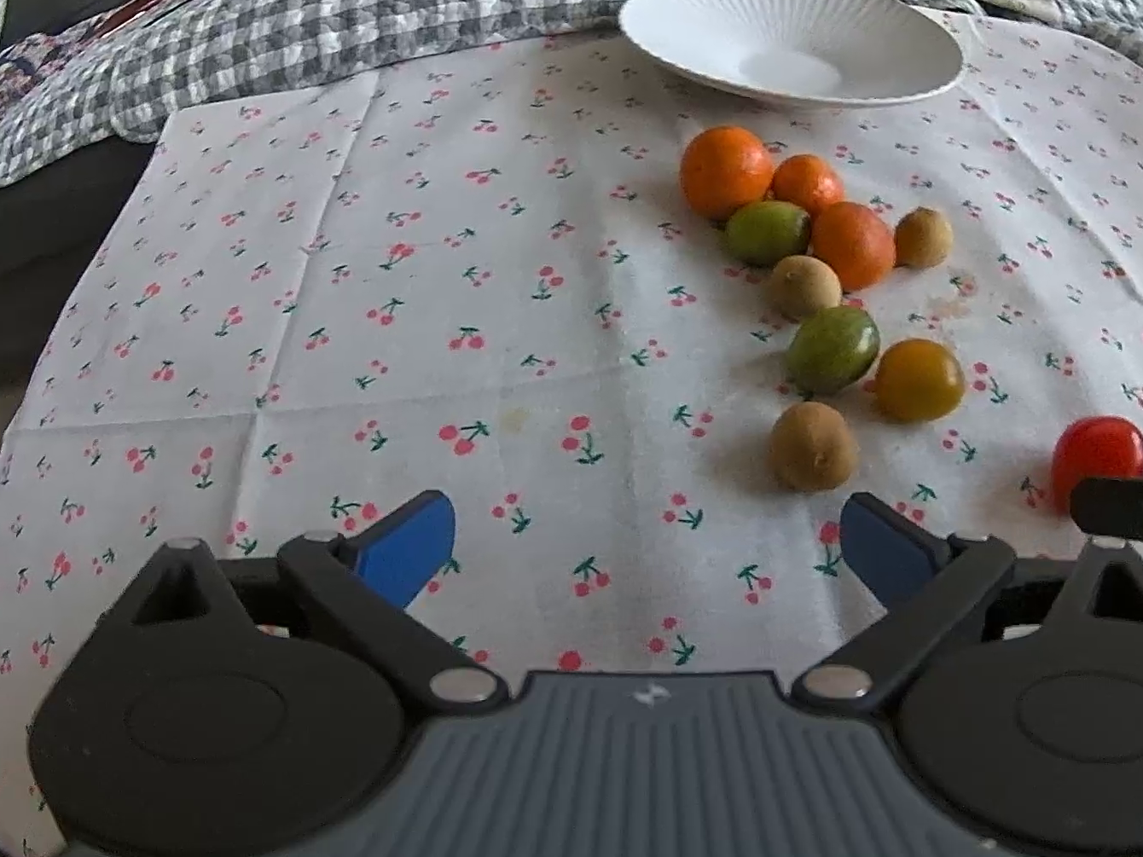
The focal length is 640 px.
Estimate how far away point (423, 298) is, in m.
0.259
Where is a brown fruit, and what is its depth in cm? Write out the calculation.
Position in the image: (814, 444)
Opposite edges: (813, 402), (813, 493)
Apparent size = 493 - 402 = 91 px
Real size ≈ 2.8 cm
Distance = focal length × real size / apparent size = 640 × 2.8 / 91 = 19.7 cm
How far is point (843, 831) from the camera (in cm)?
3.9
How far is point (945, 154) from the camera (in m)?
0.323
